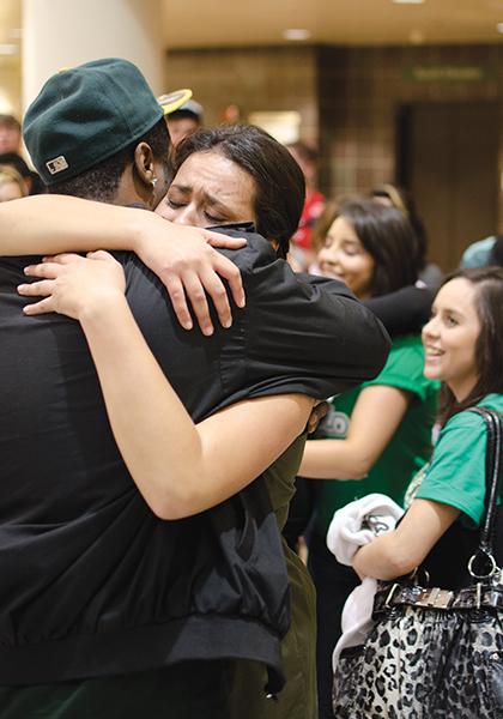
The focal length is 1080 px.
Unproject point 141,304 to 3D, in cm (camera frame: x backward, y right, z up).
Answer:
(-128, -13, 6)

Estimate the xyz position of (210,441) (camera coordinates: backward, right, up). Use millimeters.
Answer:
(-1265, -48, -96)

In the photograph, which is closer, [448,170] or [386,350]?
[386,350]

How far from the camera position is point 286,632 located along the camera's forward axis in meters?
1.37

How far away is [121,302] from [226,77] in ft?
36.0

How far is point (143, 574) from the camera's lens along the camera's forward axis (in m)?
1.29

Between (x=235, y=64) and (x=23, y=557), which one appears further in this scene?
(x=235, y=64)

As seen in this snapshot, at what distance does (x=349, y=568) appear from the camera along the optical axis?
2.84 meters

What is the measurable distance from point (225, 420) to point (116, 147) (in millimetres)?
394

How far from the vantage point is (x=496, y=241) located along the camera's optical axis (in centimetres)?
429

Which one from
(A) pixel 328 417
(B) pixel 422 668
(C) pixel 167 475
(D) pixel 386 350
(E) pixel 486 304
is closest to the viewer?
(C) pixel 167 475

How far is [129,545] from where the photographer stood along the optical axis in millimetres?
1300

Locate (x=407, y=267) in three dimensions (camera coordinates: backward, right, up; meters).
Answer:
(-3.39, 0.49, 0.29)

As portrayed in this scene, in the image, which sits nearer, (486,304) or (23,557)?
(23,557)

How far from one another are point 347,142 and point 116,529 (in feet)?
36.2

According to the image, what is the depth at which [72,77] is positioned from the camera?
1437 mm

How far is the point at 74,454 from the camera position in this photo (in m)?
1.29

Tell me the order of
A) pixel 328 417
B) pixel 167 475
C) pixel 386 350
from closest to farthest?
pixel 167 475
pixel 386 350
pixel 328 417

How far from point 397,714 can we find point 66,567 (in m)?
1.05

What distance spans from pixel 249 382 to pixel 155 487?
19cm

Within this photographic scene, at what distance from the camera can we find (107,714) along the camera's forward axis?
1.30 meters

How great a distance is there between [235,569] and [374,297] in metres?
2.18

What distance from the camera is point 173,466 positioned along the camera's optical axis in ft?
4.01
